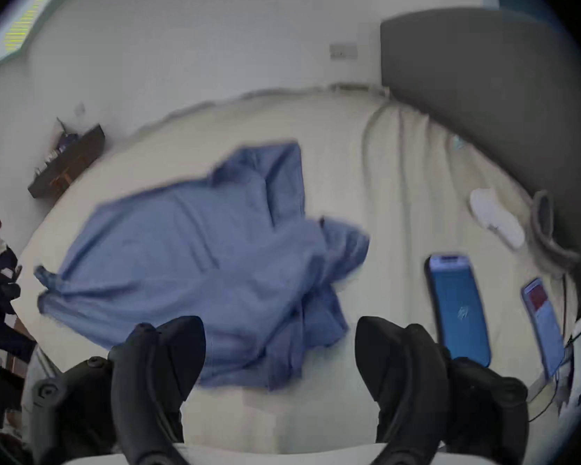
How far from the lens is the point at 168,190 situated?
386 millimetres

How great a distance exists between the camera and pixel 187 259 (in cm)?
26.5

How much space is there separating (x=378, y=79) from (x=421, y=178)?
45.44 inches

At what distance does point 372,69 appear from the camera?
94.1 cm

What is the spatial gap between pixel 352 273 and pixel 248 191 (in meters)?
0.223

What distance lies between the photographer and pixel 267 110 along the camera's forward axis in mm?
770

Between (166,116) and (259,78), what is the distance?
73.9 cm

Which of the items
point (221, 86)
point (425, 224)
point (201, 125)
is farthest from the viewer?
point (221, 86)

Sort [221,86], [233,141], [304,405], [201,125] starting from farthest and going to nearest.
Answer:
[221,86]
[201,125]
[233,141]
[304,405]

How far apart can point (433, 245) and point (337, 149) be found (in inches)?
12.24

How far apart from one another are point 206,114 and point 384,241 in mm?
1135

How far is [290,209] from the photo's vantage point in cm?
31.2

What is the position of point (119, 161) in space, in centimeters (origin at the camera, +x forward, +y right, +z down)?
(69.8, -84.5, -36.2)

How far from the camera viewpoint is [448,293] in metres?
0.183

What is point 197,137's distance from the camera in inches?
25.19

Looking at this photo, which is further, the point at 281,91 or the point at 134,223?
the point at 281,91

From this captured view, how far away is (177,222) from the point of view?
12.33 inches

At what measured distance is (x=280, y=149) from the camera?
16.72 inches

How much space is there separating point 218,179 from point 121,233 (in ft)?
0.794

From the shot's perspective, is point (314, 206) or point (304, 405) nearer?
point (304, 405)

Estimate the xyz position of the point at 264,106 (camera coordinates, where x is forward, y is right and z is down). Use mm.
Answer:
(846, -119, -619)

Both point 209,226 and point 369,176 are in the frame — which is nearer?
point 209,226

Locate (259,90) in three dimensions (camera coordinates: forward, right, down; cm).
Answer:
(107.3, -18.7, -92.9)
